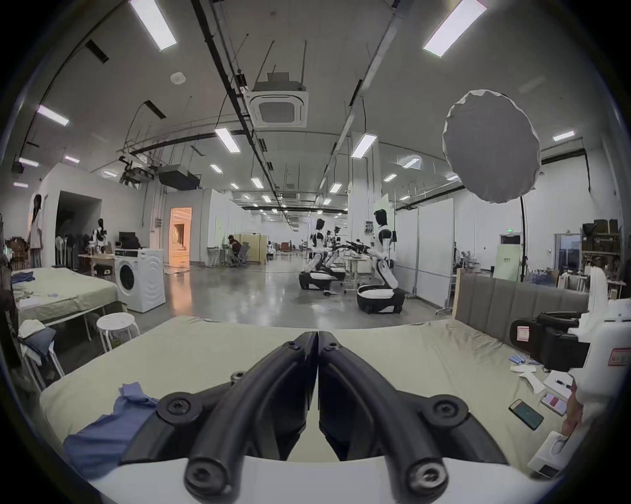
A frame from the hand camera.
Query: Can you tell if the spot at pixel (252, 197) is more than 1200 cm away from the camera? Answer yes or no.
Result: No.
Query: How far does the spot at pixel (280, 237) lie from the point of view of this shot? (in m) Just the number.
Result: 8.505
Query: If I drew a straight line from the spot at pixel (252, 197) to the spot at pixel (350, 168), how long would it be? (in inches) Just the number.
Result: 195.5
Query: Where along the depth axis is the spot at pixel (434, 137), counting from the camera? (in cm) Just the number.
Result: 521.8
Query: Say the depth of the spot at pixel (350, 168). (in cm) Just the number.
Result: 640.8
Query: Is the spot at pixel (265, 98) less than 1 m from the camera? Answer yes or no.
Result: No.
